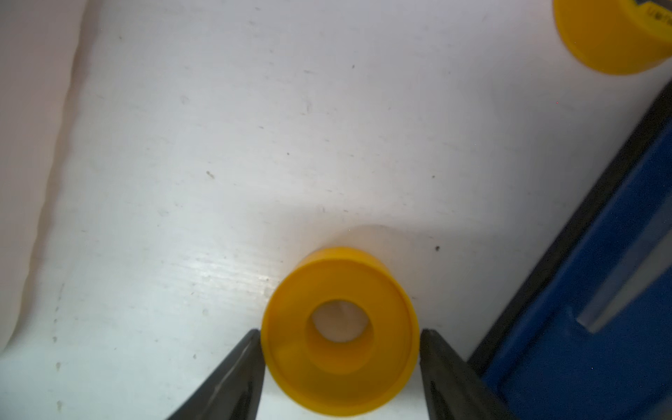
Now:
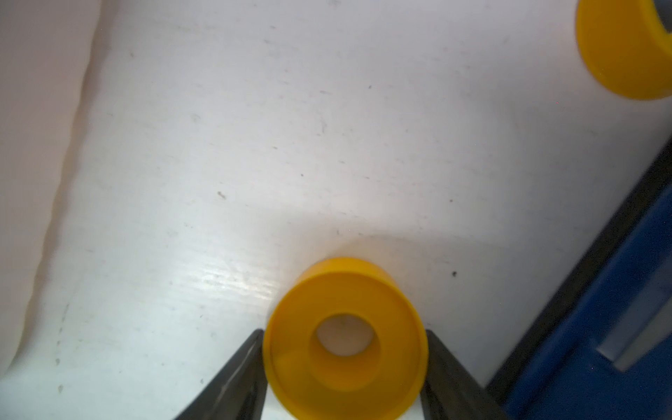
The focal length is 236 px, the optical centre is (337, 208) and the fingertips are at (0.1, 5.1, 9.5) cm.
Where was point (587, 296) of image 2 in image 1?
[565, 266]
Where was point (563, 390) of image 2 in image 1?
[541, 356]
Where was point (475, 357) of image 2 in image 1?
[460, 330]
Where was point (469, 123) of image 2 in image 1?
[452, 101]
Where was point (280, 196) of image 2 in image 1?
[267, 175]
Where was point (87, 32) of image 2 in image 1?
[75, 13]
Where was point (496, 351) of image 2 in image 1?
[480, 323]
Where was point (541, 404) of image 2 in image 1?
[521, 370]
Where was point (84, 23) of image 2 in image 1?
[72, 4]
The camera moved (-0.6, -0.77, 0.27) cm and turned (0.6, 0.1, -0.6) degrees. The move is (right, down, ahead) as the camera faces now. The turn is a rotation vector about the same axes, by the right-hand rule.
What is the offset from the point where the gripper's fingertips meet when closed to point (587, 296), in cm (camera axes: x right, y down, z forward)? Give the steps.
Match in image 1: (565, 266)
Lens distortion: small
Corrected for the turn = (565, 266) rotated by (-0.6, -0.1, 0.6) degrees = (564, 271)
Shift in y = 271 − 296 = -25 px
Pixels from centre = 271 − 208 = 63 px
Depth = (focal length × move down − pixels from centre × move ahead) / shift = (236 × (-0.77) − 63 × 0.27) / (-25) = (-181.72 − 17.01) / (-25) = -198.73 / (-25) = 7.9 cm
Right of the camera ≈ 8.3 cm
Down from the camera ≈ 2.8 cm
Offset = (right, down, depth) − fingertips = (8.3, 2.8, 7.9) − (0.1, 5.1, 9.5) = (8.2, -2.3, -1.6) cm
Between the fingers? no
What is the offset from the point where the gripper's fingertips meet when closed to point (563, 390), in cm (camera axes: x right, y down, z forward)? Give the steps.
Match in image 1: (541, 356)
Lens distortion: small
Corrected for the turn = (541, 356) rotated by (-0.6, -0.1, 0.6) degrees = (540, 361)
Shift in y = 361 − 390 = -29 px
Pixels from centre = 361 − 208 = 153 px
Depth = (focal length × move down − pixels from centre × move ahead) / shift = (236 × (-0.77) − 153 × 0.27) / (-29) = (-181.72 − 41.31) / (-29) = -223.03 / (-29) = 7.7 cm
Right of the camera ≈ 7.4 cm
Down from the camera ≈ 5.6 cm
Offset = (right, down, depth) − fingertips = (7.4, 5.6, 7.7) − (0.1, 5.1, 9.5) = (7.3, 0.5, -1.8) cm
Between the fingers? no
